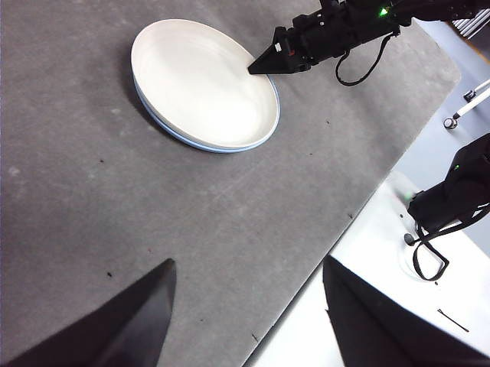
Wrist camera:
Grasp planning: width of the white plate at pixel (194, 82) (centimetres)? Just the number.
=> 20.8
